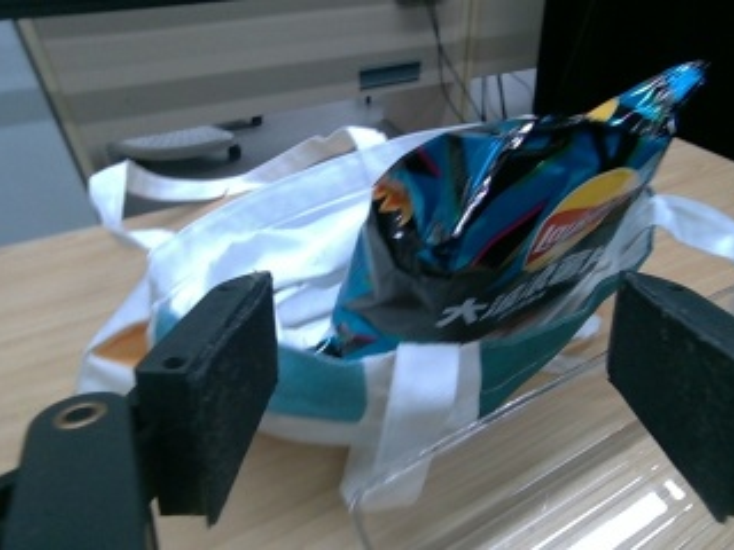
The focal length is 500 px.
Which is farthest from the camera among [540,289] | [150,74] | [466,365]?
[150,74]

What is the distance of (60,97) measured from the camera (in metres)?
1.235

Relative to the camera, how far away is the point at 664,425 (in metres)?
0.083

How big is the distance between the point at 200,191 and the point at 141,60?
97.4 cm

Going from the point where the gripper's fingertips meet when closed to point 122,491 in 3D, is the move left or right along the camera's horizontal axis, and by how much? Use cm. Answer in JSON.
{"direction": "left", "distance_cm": 4.0}

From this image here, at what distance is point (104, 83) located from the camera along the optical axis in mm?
1255

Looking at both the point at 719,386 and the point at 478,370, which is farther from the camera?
the point at 478,370

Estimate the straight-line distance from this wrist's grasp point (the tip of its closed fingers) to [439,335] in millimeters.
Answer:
121

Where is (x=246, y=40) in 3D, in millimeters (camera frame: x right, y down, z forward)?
(-317, -622, 1329)

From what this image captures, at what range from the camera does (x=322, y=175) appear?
0.381 m

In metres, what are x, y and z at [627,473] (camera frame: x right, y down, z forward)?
(0.141, 0.108, 0.262)

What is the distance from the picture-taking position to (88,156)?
52.16 inches

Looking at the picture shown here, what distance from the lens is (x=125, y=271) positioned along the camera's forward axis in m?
0.418

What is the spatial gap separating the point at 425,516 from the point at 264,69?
4.497ft

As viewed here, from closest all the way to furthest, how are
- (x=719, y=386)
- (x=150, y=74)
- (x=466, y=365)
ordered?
(x=719, y=386), (x=466, y=365), (x=150, y=74)

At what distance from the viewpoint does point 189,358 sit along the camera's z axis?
7.0 cm

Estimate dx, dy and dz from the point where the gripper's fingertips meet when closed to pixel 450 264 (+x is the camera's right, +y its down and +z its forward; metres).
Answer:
(0.017, -0.012, 0.077)

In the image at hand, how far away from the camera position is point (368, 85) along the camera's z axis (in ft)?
5.025

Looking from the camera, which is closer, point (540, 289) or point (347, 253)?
point (540, 289)

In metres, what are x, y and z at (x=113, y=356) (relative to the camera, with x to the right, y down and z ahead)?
(-0.149, 0.048, 0.300)

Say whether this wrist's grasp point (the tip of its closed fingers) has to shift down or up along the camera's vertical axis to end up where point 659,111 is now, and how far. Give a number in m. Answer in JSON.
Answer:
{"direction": "up", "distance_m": 0.078}

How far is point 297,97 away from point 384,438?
1.433 meters

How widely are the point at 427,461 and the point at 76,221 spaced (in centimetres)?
142.7

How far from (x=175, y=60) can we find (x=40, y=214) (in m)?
0.526

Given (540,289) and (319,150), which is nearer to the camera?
(540,289)

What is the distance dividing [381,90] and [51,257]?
4.228 ft

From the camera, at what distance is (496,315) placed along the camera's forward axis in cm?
23.6
